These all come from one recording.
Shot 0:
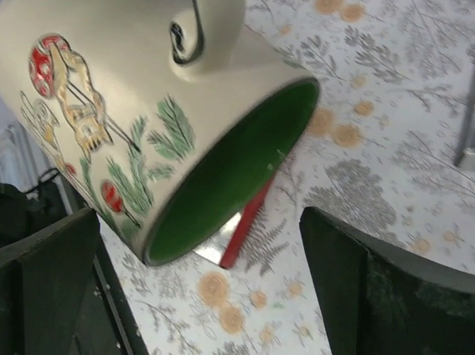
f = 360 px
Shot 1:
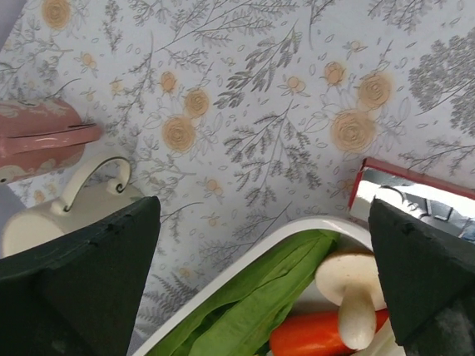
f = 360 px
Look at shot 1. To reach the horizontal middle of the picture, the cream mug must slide right.
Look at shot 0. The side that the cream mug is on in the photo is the left.
